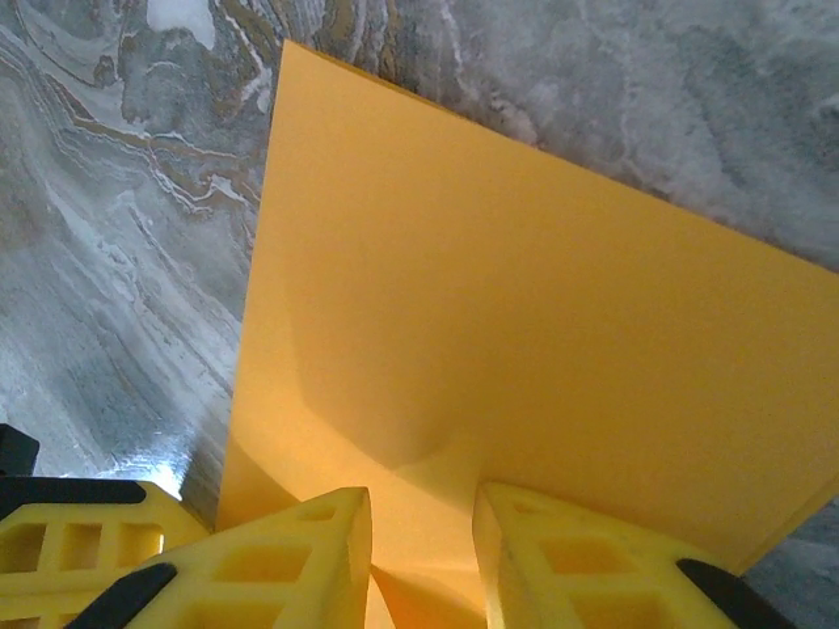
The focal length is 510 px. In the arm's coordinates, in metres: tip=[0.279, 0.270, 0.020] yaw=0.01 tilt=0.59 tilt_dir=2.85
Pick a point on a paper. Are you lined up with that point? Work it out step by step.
Paper: at (525, 315)
Where the gripper would land: (439, 496)
Gap right in the image ≈ 0.016 m
Gap up in the image ≈ 0.038 m
Image right, in the arm's axes = (cos(yaw), sin(yaw)) = (cos(0.01), sin(0.01)) = (1.000, 0.010)
Image up, in the arm's axes = (-sin(yaw), cos(yaw)) = (-0.010, 1.000)
Move = gap right × image right + gap up × image up = 0.016 × (1.000, 0.010) + 0.038 × (-0.010, 1.000) = (0.016, 0.038) m
New position = tip + move = (0.279, 0.270) + (0.016, 0.038) = (0.295, 0.308) m
Length of the move = √(0.016² + 0.038²) = 0.041 m
Lined up (within 0.02 m)? 0.041 ≥ 0.02, so no
